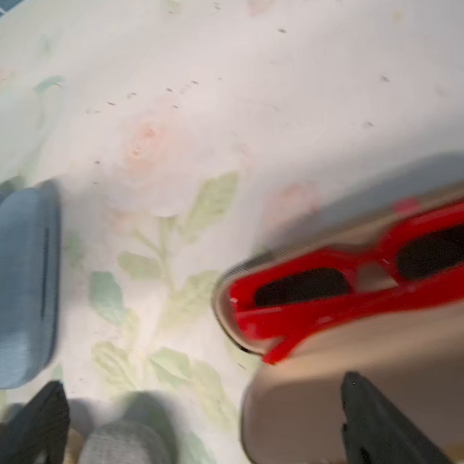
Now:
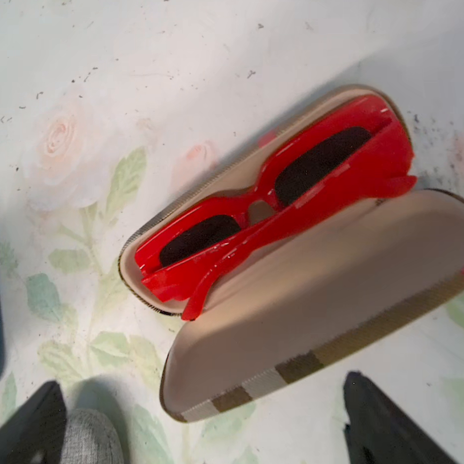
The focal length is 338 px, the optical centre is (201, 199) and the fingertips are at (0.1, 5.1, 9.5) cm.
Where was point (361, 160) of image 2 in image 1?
out of view
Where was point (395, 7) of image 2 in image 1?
out of view
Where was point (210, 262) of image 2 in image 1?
[311, 314]
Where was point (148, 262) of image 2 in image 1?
[242, 298]
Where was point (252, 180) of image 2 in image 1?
[372, 240]
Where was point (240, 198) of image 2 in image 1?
[354, 254]
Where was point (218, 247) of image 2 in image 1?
[324, 301]
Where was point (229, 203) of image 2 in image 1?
[341, 258]
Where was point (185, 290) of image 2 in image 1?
[275, 334]
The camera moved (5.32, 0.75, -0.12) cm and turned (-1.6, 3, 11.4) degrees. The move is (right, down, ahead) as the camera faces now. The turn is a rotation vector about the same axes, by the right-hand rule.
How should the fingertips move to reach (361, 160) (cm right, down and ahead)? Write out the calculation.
Same point in image 1: out of view, so can't triangulate
Depth: about 14.8 cm
Right of the camera = (x - centre x) * depth / focal length = (361 - 201) * 14.8 / 338 = 7.0 cm
Down from the camera = (y - centre y) * depth / focal length = (160 - 199) * 14.8 / 338 = -1.7 cm
Offset = (right, down, depth) - fingertips = (7.0, -1.7, 14.8) - (0.1, 5.1, 9.5) = (6.9, -6.8, 5.3) cm
Between the fingers? no
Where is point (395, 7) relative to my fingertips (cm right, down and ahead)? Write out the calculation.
Same point in image 1: out of view, so can't triangulate
Depth: about 19.5 cm
Right of the camera: about 11.2 cm
Down from the camera: about -10.4 cm
Offset = (right, down, depth) - fingertips = (11.2, -10.4, 19.5) - (0.1, 5.1, 9.5) = (11.1, -15.5, 10.0) cm
Between the fingers? no
